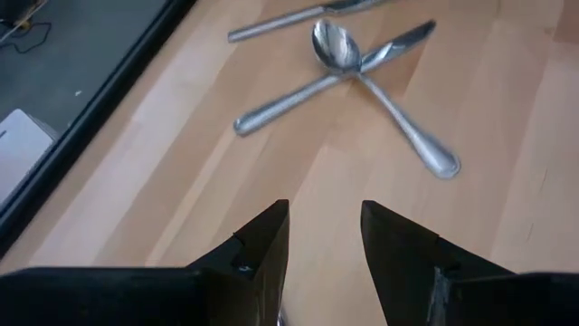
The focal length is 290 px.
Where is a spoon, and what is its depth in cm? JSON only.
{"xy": [336, 48], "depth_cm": 26.2}
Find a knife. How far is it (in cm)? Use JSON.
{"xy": [270, 111], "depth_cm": 27.5}
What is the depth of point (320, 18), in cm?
31.3
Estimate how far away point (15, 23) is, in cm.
215.2
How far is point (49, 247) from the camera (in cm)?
27.3
